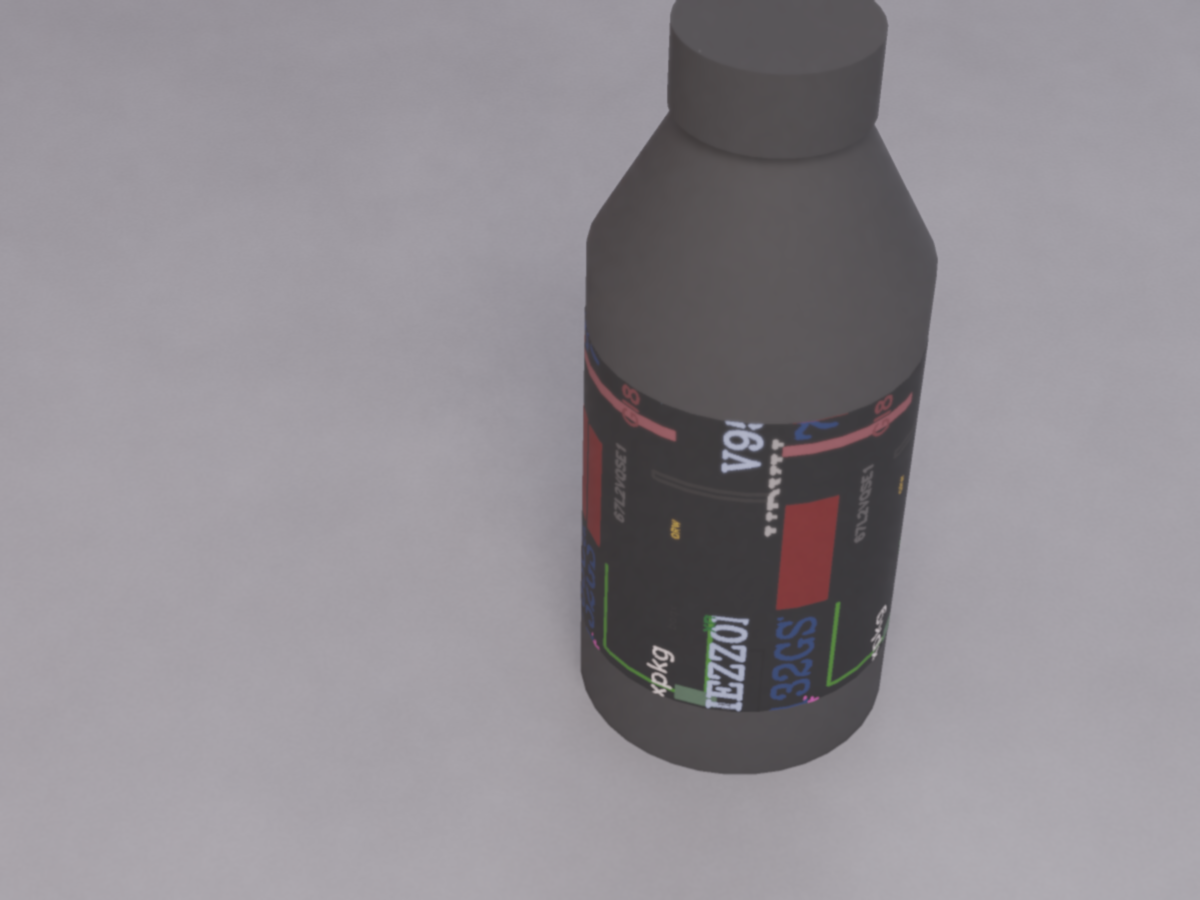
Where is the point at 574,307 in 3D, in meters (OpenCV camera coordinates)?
(-0.005, -0.030, 0.459)

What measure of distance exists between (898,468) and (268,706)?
0.115 m

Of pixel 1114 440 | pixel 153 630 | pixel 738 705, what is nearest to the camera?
pixel 738 705

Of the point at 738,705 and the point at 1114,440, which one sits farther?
the point at 1114,440

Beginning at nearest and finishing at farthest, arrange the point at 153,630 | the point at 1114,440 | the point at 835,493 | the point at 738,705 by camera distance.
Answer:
the point at 835,493
the point at 738,705
the point at 153,630
the point at 1114,440

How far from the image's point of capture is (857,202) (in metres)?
0.303

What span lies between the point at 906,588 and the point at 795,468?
84 mm

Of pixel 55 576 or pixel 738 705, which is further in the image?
pixel 55 576

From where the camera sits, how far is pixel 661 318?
30.7cm

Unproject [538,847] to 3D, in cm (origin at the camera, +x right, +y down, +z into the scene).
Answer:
(-1.0, 6.3, 34.6)

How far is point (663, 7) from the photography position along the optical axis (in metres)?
0.562

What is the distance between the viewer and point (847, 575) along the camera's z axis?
0.336 meters

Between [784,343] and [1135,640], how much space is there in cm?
11.7

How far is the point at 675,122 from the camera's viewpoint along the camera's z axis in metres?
0.307

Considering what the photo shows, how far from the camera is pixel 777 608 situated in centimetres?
33.5

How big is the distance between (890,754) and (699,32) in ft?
0.430

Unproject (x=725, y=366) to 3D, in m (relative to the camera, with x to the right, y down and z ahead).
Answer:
(0.018, -0.012, 0.306)

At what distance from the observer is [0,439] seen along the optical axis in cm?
42.2

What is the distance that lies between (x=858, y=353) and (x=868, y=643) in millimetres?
65

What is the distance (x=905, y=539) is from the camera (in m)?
0.404

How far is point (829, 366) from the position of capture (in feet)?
1.005

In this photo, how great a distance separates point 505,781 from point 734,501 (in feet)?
0.225
